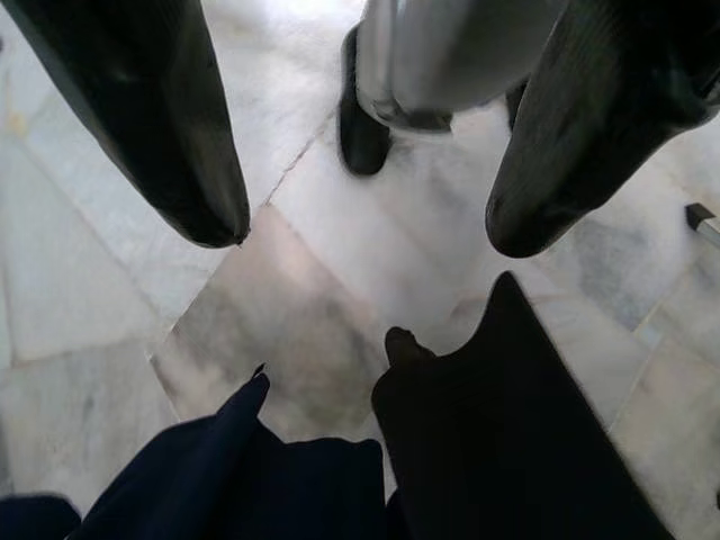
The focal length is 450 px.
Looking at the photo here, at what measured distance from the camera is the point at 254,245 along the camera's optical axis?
618 millimetres

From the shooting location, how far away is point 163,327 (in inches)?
24.66

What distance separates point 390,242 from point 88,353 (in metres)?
0.46

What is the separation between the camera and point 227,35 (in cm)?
58.1

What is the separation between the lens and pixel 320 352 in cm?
64.3

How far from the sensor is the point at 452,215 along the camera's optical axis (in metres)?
0.63

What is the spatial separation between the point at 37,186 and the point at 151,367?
0.29 metres

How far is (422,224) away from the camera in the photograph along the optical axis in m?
0.63

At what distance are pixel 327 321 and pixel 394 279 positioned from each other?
0.11 m

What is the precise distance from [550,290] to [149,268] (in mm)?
571

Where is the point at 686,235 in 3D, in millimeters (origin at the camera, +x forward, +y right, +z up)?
(644, 478, 62)

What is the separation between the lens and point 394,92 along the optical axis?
0.883 ft

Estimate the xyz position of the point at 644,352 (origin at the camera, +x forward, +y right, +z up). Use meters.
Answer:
(0.663, 0.427, -0.112)

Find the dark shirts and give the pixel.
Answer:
(473, 451)

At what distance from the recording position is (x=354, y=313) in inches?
25.13
